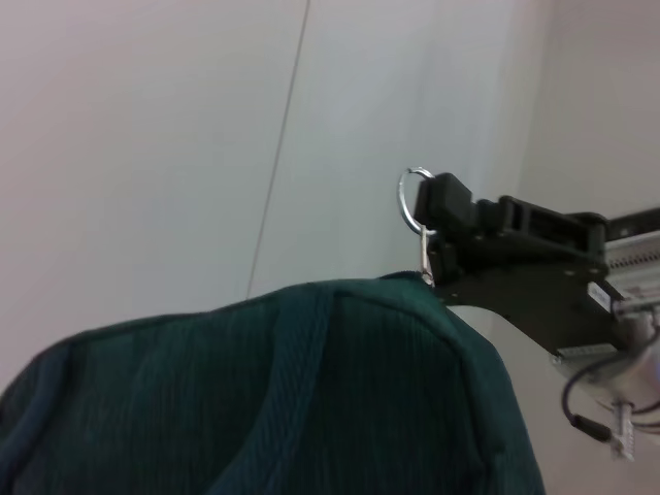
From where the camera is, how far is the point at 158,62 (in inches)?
18.51

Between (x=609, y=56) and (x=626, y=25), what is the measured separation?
67 millimetres

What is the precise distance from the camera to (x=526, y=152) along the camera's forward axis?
4.341 feet

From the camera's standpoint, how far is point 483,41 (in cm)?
99.7

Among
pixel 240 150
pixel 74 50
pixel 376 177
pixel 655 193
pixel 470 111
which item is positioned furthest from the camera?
pixel 655 193

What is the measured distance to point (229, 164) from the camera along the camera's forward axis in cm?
56.2

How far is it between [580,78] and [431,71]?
573 millimetres

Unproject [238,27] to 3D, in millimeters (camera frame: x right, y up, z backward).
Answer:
(-72, 189, -534)

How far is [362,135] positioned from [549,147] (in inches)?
27.73

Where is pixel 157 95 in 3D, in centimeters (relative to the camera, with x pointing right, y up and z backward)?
(-12.5, 11.7, -47.6)

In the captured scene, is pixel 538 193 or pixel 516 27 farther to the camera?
pixel 538 193

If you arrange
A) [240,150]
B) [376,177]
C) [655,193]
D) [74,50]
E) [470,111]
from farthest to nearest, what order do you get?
[655,193] → [470,111] → [376,177] → [240,150] → [74,50]

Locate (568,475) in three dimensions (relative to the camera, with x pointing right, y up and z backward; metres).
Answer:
(0.466, -0.430, -1.207)

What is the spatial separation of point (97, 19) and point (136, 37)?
0.113 ft

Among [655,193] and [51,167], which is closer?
[51,167]

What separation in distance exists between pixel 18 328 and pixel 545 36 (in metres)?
1.18

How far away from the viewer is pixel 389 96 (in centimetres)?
78.1

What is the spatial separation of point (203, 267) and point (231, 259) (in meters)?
0.04

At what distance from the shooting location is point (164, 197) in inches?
19.82

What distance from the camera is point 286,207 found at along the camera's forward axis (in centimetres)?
65.1

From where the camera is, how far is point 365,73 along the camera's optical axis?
28.41 inches

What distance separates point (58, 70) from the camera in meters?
0.40

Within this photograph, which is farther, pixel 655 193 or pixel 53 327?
pixel 655 193
